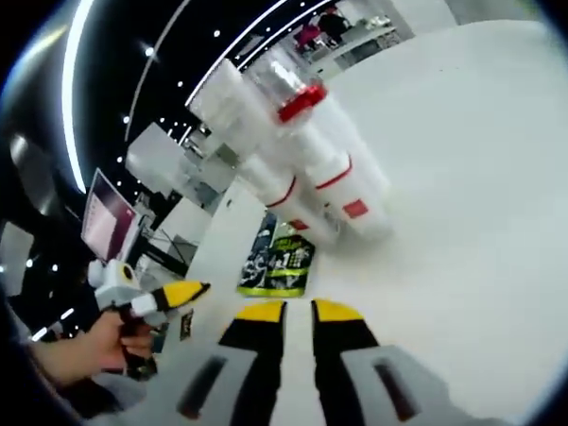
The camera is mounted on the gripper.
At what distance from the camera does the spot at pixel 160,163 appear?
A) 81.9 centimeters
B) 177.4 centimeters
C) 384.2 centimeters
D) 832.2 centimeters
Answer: C) 384.2 centimeters
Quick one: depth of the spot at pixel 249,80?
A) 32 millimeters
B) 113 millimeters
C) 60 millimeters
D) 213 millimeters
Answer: B) 113 millimeters
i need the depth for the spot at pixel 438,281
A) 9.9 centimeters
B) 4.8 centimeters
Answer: A) 9.9 centimeters
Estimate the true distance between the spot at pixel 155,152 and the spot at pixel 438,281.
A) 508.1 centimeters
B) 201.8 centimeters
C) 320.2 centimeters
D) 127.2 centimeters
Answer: A) 508.1 centimeters
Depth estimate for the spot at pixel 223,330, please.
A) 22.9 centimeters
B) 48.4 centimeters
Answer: A) 22.9 centimeters
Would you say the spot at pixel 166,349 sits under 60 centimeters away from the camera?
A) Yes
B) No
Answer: A) Yes
